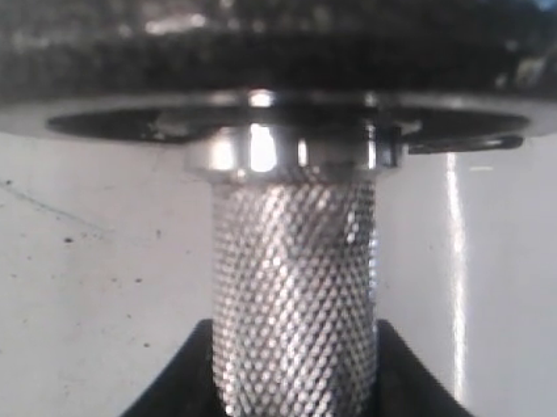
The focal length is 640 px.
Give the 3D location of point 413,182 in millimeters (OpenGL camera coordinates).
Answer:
(40, 8, -192)

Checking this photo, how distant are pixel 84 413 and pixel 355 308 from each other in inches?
2.90

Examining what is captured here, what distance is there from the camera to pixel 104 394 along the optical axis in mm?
136

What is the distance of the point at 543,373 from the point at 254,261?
0.179 m

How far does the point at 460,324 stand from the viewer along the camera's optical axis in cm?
20.2

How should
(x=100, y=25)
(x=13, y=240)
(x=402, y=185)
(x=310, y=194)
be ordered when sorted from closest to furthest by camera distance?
(x=100, y=25) < (x=310, y=194) < (x=13, y=240) < (x=402, y=185)

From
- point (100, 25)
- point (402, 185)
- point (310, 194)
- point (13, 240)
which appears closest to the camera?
point (100, 25)

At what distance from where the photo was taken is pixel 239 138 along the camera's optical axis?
0.081 m

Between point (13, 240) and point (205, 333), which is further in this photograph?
point (13, 240)

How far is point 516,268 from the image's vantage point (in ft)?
0.727

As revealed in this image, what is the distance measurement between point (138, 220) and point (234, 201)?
60 mm

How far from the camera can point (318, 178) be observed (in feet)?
0.269

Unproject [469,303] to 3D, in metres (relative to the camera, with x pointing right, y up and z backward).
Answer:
(0.061, -0.030, -0.206)

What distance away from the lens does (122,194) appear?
5.48 inches

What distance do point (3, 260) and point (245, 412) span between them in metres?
0.064

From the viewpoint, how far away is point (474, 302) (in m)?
0.207

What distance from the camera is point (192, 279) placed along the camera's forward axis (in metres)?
0.148

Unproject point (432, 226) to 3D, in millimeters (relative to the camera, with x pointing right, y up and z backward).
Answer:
(47, -5, -197)

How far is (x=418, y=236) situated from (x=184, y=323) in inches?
3.15

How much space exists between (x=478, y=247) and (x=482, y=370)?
0.039 meters

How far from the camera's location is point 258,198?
8.4 centimetres

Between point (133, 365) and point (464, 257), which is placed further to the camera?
point (464, 257)

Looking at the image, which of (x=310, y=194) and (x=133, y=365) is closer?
(x=310, y=194)
